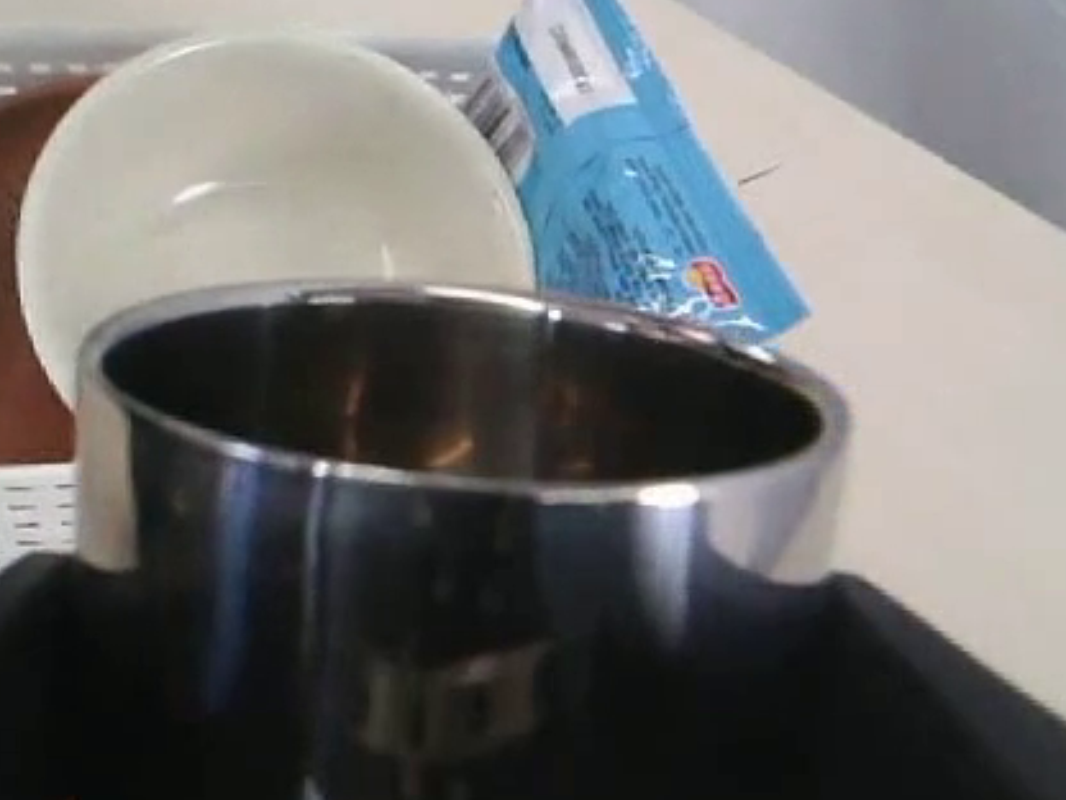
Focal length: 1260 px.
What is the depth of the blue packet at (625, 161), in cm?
31.0
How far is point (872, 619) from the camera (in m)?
0.105
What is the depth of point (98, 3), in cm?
49.7
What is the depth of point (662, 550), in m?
0.088
